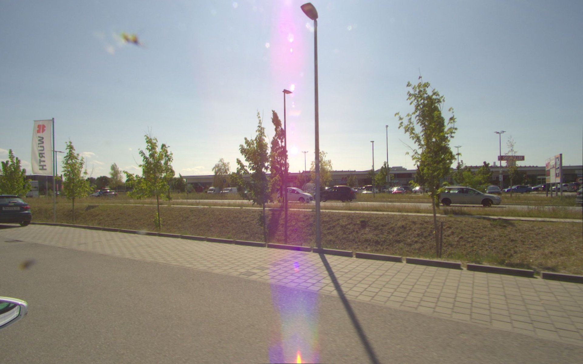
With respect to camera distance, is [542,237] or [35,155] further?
[35,155]

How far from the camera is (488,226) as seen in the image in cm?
1184

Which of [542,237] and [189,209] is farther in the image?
[189,209]

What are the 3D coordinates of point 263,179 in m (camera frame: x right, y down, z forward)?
(-1.28, -0.37, 13.45)

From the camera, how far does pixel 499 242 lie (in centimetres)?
1074

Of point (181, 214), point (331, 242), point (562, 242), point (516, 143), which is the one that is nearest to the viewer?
point (562, 242)

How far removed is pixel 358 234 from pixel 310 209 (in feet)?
21.8

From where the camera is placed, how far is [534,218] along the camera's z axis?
14.4 meters

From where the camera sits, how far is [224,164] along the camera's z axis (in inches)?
2012

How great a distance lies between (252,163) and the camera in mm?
13709

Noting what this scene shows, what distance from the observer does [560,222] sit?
11610mm

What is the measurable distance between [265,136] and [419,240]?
7934 mm

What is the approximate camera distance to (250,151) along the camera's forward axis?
1347cm

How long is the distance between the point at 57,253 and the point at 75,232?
4320mm

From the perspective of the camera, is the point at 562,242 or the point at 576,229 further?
the point at 576,229

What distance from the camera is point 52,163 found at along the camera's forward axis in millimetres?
22146

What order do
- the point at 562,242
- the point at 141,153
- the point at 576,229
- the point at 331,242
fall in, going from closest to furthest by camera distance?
the point at 562,242
the point at 576,229
the point at 331,242
the point at 141,153

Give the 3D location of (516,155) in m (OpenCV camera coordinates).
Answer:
(24.48, -3.35, 32.56)

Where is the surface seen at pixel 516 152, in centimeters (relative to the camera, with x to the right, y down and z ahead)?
(2441, -370, 3247)

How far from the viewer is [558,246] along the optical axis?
30.9 feet

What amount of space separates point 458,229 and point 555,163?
29.4m

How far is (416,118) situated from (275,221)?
933cm

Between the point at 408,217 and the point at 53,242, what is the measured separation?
13590 mm
